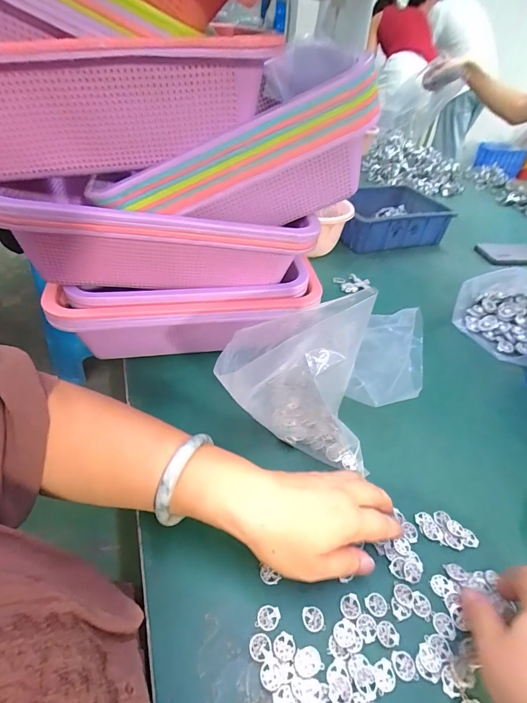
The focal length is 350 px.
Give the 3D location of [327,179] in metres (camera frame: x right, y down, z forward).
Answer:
(0.061, -0.163, 0.334)

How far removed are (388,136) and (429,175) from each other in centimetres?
50.6

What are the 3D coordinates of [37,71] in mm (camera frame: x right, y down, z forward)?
(-141, -175, 219)

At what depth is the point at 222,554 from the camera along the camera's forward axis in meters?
0.277

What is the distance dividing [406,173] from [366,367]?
2.999 ft

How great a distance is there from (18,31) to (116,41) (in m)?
0.064

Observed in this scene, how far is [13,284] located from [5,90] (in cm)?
196.7

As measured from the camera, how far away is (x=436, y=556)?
0.959 ft

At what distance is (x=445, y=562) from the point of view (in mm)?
290

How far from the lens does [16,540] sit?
205 millimetres

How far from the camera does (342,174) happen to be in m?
0.334

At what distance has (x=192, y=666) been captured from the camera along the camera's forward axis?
232 mm

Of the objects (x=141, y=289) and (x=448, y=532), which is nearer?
(x=448, y=532)

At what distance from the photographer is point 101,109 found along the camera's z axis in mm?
251

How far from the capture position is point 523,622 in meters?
0.207

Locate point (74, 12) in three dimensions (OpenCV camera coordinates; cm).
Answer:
(-11.5, -20.5, 21.3)

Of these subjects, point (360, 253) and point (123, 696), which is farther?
point (360, 253)

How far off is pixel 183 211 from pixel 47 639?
0.298 meters

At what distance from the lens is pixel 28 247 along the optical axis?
0.317 m

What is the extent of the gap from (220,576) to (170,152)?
13.18 inches

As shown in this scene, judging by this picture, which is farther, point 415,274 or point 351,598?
point 415,274

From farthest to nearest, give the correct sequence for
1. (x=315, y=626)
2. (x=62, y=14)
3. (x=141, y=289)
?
(x=141, y=289) > (x=315, y=626) > (x=62, y=14)

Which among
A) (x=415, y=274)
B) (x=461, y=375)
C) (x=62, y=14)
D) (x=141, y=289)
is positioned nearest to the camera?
(x=62, y=14)
